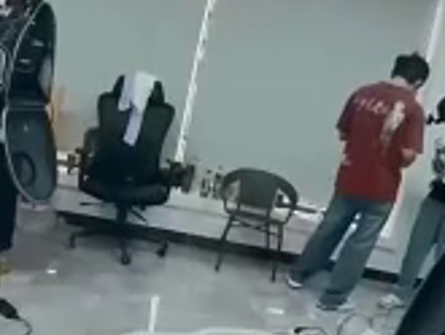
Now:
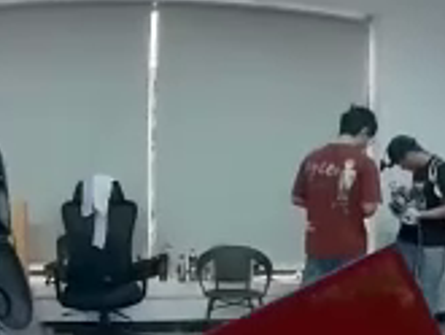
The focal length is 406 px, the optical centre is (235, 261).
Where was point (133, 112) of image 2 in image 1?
[188, 18]
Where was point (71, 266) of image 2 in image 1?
[97, 158]
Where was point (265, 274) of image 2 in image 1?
[288, 207]
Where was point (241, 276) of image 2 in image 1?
[264, 203]
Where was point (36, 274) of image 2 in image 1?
[60, 160]
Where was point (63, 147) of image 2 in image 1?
[110, 40]
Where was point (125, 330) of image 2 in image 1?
[139, 233]
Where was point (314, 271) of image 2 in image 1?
[339, 209]
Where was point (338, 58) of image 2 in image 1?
[403, 9]
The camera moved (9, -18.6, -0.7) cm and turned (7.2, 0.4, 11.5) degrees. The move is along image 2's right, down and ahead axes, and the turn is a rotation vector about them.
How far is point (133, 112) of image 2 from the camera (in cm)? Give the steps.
Same point in image 1: (188, 18)
Lens distortion: too large to triangulate
Depth ≈ 283.0 cm
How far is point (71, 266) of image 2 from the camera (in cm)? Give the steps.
Same point in image 1: (97, 158)
Lens distortion: too large to triangulate
Depth ≈ 257.9 cm
